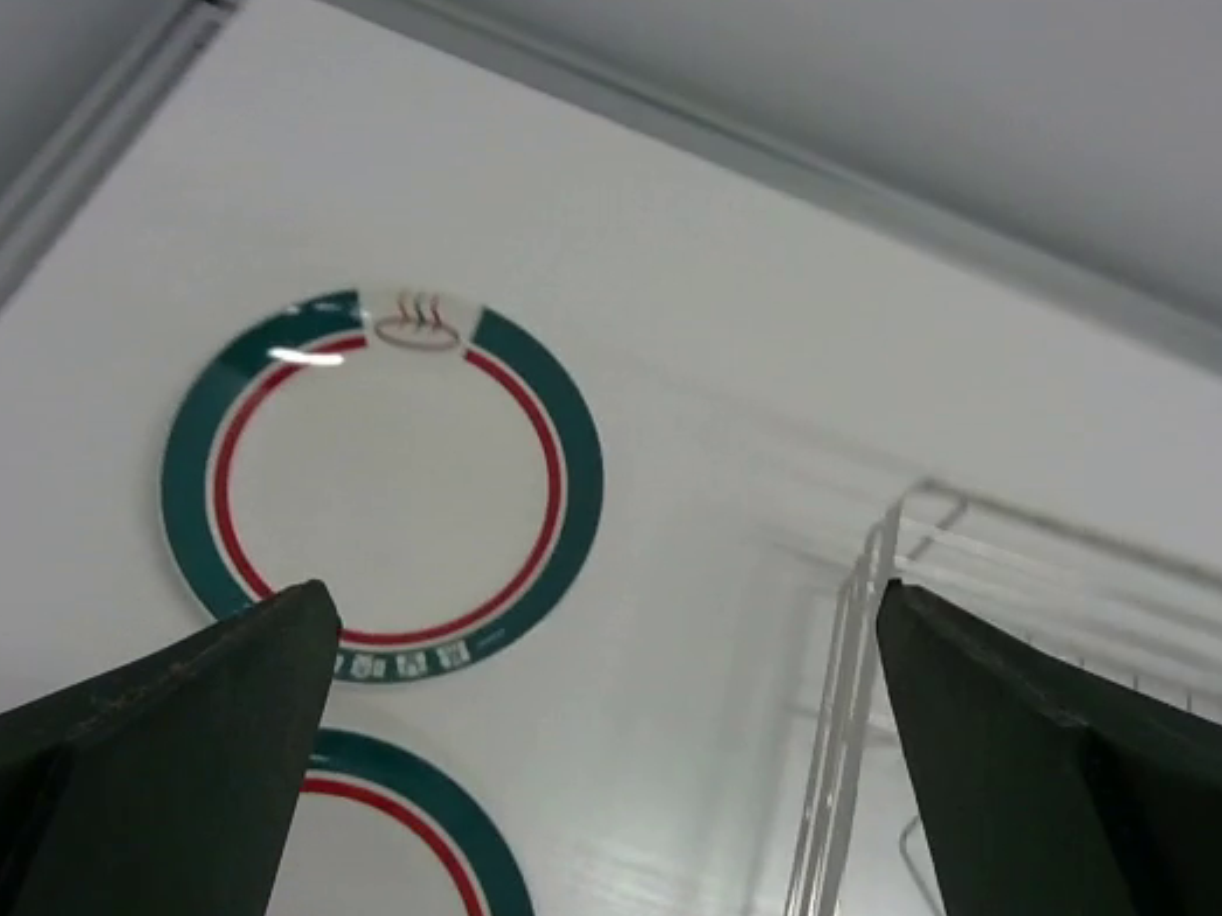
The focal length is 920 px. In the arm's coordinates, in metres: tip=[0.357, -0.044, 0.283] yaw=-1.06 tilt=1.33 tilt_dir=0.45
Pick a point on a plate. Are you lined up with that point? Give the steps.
Plate: at (393, 447)
Where the gripper would land if it went straight down: (474, 805)
Offset right in the image ≈ -0.051 m
Offset up in the image ≈ 0.165 m
Image right, in the arm's axes = (cos(yaw), sin(yaw)) = (cos(-1.06), sin(-1.06)) = (0.489, -0.872)
Image up, in the arm's axes = (-sin(yaw), cos(yaw)) = (0.872, 0.489)
Move = offset right × image right + offset up × image up = -0.051 × (0.489, -0.872) + 0.165 × (0.872, 0.489) = (0.119, 0.125) m
Target = tip + move = (0.357, -0.044) + (0.119, 0.125) = (0.476, 0.081) m
Distance to move = √(0.119² + 0.125²) = 0.173 m
Lined up (within 0.02 m)? 0.173 ≥ 0.02, so no
